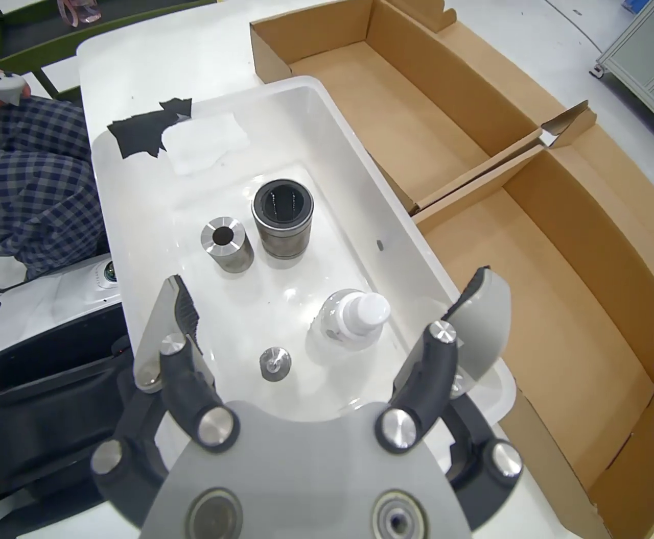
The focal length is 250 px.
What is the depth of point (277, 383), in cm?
22.2
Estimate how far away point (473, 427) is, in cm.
7.6
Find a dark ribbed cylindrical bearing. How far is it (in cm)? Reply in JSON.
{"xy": [282, 204], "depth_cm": 23.0}
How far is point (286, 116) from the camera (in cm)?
24.2
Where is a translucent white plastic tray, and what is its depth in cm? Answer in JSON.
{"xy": [241, 141], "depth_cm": 24.3}
